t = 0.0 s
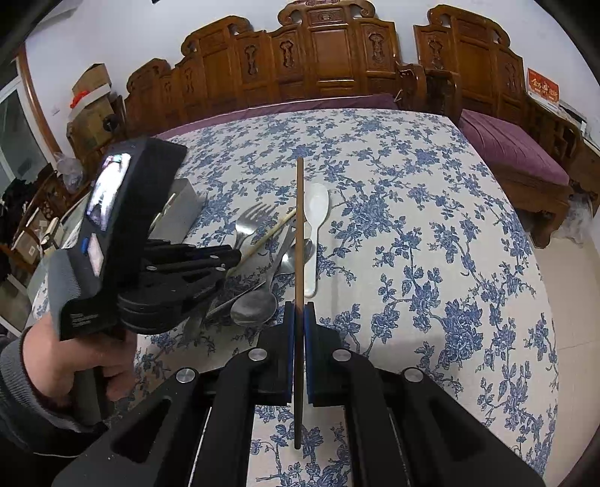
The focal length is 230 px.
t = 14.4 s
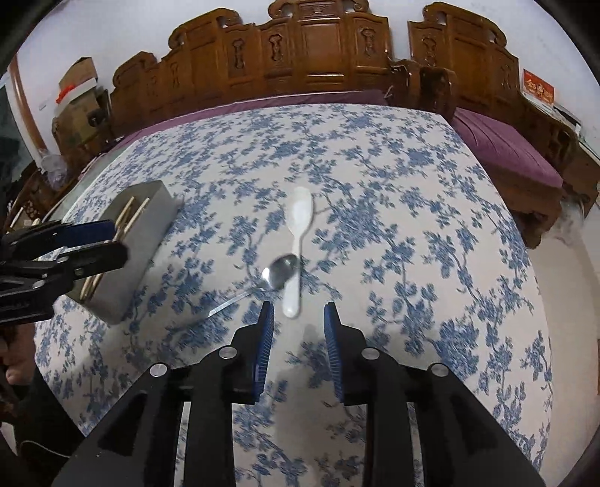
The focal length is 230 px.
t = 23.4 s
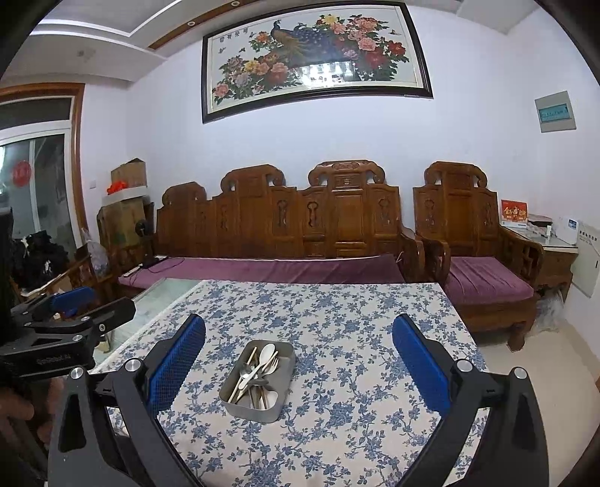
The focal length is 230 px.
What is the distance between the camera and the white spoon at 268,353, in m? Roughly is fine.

The white spoon at 268,353 lies at roughly 0.53 m from the camera.

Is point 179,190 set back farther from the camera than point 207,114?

yep

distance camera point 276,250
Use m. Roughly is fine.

The photo places point 276,250 at a depth of 1.65 m.

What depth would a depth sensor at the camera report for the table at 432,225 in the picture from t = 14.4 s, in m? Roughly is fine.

In camera coordinates, the table at 432,225 in the picture from t = 14.4 s has a depth of 0.24 m.

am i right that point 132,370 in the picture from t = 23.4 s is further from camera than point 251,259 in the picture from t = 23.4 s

nope

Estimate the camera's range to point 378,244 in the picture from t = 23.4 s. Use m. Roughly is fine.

Point 378,244 in the picture from t = 23.4 s sits 1.46 m from the camera.

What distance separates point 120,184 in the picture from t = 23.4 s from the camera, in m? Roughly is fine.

The z-distance from the camera to point 120,184 in the picture from t = 23.4 s is 1.66 m.

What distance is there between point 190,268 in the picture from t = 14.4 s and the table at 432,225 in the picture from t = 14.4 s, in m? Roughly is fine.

Measured in 3D, the distance from point 190,268 in the picture from t = 14.4 s to the table at 432,225 in the picture from t = 14.4 s is 0.29 m.

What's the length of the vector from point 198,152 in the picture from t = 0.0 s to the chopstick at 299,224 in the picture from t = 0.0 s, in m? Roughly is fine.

As the crow flies, point 198,152 in the picture from t = 0.0 s to the chopstick at 299,224 in the picture from t = 0.0 s is 0.52 m.

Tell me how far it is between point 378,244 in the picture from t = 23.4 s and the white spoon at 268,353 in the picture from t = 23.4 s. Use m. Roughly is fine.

Going straight from point 378,244 in the picture from t = 23.4 s to the white spoon at 268,353 in the picture from t = 23.4 s covers 1.15 m.

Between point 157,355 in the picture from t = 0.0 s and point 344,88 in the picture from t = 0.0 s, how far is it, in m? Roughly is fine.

From point 344,88 in the picture from t = 0.0 s to point 157,355 in the picture from t = 0.0 s it is 1.31 m.

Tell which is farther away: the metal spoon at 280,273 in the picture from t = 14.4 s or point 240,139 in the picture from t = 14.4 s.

Of the metal spoon at 280,273 in the picture from t = 14.4 s and point 240,139 in the picture from t = 14.4 s, the one sitting further away is point 240,139 in the picture from t = 14.4 s.

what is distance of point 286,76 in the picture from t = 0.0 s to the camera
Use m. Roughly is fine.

The camera is separated from point 286,76 in the picture from t = 0.0 s by 1.01 m.

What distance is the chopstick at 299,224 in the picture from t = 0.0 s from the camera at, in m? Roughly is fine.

Relative to the camera, the chopstick at 299,224 in the picture from t = 0.0 s sits at a depth of 0.15 m.

